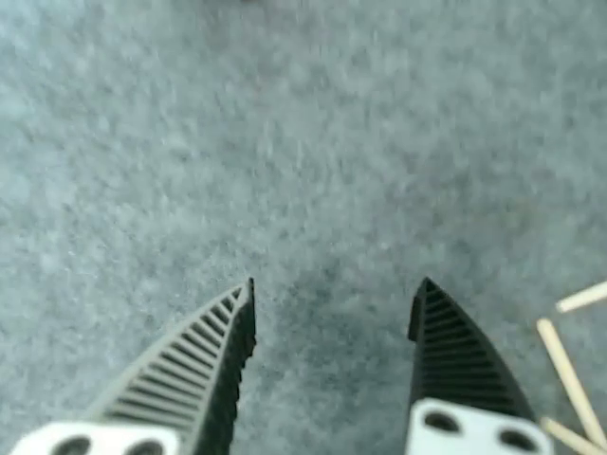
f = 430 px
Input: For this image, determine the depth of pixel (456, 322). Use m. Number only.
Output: 0.106
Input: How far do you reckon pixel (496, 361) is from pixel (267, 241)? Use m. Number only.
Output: 0.102
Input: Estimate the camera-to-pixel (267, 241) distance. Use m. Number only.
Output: 0.175
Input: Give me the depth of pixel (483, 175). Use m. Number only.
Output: 0.185
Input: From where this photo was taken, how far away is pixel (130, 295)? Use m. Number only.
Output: 0.168
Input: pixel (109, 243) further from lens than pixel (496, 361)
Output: Yep
